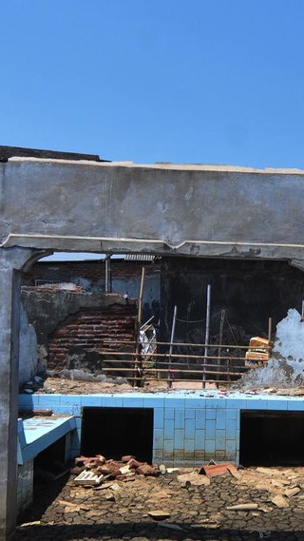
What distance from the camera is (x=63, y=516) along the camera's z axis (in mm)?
5591

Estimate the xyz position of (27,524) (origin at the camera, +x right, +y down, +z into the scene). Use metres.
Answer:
(-1.19, 2.41, 5.29)

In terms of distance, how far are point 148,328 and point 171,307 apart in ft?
6.68

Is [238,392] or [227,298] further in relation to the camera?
[227,298]

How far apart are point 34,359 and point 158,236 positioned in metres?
6.28

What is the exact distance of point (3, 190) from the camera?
4659mm

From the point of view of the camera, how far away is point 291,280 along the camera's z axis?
18.5 m

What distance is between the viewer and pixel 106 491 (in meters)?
6.63

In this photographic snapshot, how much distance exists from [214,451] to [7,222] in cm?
491

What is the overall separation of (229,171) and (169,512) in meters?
3.48

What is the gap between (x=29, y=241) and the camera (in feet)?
15.1

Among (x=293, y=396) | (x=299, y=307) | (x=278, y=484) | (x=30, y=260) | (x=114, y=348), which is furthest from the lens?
(x=299, y=307)

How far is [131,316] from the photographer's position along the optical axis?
36.8 feet

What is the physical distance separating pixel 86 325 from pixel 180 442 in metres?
3.69

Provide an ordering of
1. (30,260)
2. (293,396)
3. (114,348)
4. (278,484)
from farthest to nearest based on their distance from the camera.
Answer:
(114,348), (293,396), (278,484), (30,260)

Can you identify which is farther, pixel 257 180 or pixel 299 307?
pixel 299 307

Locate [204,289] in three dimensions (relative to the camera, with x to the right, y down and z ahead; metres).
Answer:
(1.72, 0.63, 18.78)

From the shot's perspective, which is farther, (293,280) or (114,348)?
(293,280)

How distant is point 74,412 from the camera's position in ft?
27.1

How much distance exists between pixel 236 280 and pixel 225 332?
5.79ft

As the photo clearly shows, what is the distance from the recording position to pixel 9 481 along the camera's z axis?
4.47m

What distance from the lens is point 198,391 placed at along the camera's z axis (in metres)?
9.15

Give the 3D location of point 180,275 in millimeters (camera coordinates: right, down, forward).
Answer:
(948, 166, 18888)
